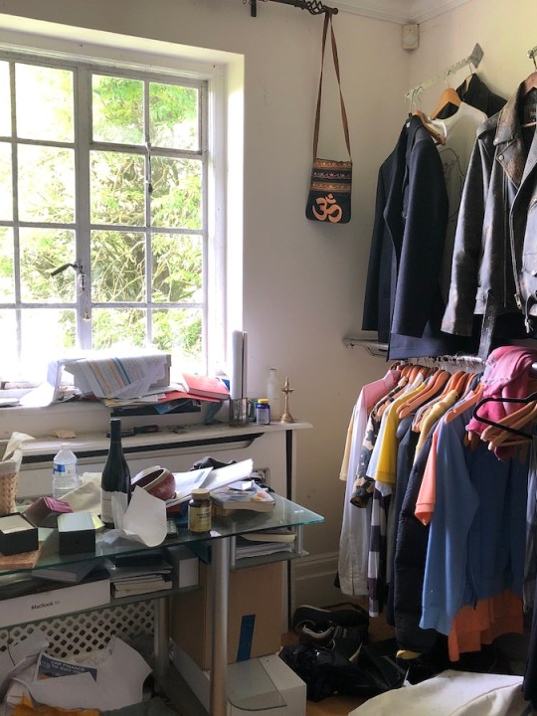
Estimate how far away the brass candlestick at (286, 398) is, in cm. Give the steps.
Endpoints: (288, 377), (288, 423)
True size: about 18.1 cm
Apparent size = 423 - 377 = 46 px
Focal length: about 710 px
Depth = focal length * true size / apparent size = 710 * 18.1 / 46 = 279.4 cm
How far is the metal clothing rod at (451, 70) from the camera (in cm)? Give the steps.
Endpoints: (409, 102), (483, 50)
True size: about 32.6 cm
Apparent size = sqrt((483 - 409)^2 + (102 - 50)^2) = 90 px
Depth = focal length * true size / apparent size = 710 * 32.6 / 90 = 257.2 cm
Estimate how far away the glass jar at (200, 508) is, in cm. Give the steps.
Endpoints: (200, 488), (200, 533)
True size: about 11.0 cm
Apparent size = 533 - 488 = 45 px
Depth = focal length * true size / apparent size = 710 * 11.0 / 45 = 173.6 cm
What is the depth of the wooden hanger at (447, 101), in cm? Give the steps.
Endpoints: (453, 87), (438, 120)
True size: about 12.5 cm
Apparent size = sqrt((453 - 438)^2 + (120 - 87)^2) = 36 px
Depth = focal length * true size / apparent size = 710 * 12.5 / 36 = 246.5 cm
